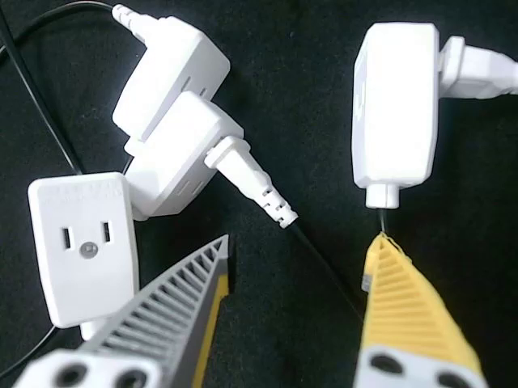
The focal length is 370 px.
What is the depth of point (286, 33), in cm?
15.5
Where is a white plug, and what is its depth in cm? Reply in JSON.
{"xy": [82, 212], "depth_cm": 12.0}
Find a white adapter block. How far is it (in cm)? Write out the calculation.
Pixel: (394, 100)
Opposite edges: (392, 208), (397, 23)
Apparent size = √((397 - 392)² + (208 - 23)²) = 185 px
Actual size ≈ 5.5 cm
Distance from the camera = focal length × actual size / apparent size = 370 × 5.5 / 185 = 11.0 cm
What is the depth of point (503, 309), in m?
0.118
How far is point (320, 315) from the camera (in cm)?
13.6
